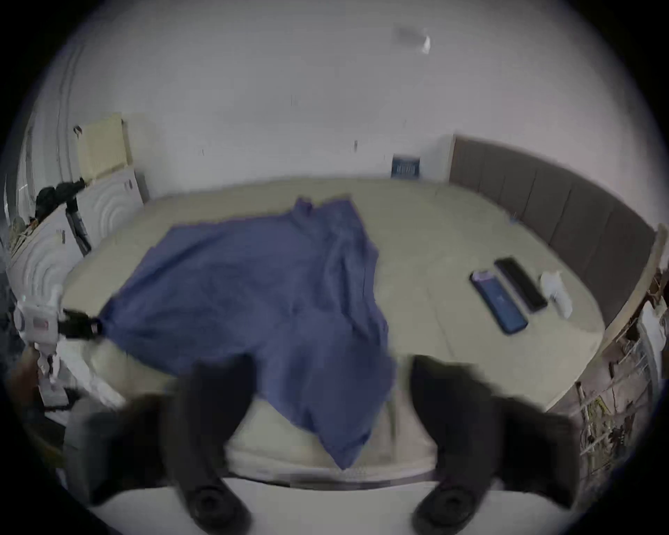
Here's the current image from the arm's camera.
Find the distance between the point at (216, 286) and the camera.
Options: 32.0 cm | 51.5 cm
32.0 cm
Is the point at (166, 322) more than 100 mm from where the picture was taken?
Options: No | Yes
Yes
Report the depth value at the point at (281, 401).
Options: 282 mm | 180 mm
180 mm
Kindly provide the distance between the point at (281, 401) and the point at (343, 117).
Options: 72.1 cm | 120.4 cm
120.4 cm
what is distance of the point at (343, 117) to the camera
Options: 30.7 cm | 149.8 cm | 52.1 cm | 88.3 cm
88.3 cm
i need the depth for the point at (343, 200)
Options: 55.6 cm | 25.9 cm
55.6 cm
